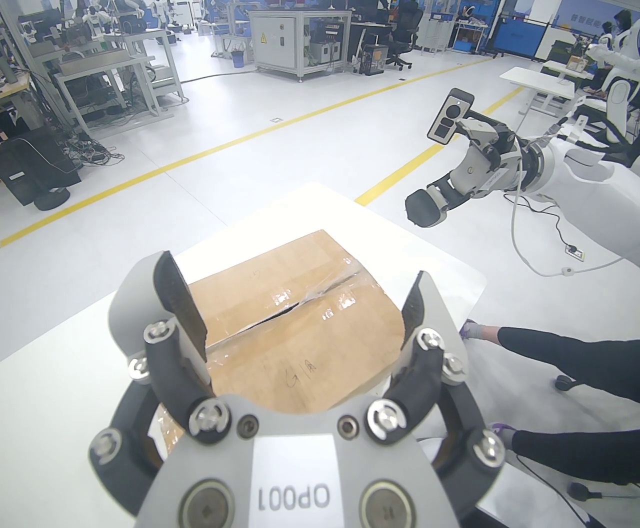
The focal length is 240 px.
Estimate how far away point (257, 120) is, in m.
2.811
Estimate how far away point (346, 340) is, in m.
0.297
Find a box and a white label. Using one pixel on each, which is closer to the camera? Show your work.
Box: pixel (303, 330), depth ≈ 30.3 cm
White label: pixel (296, 490), depth ≈ 4.9 cm
Depths: 4.9 < 30.3
Answer: white label
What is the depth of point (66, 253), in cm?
144.5
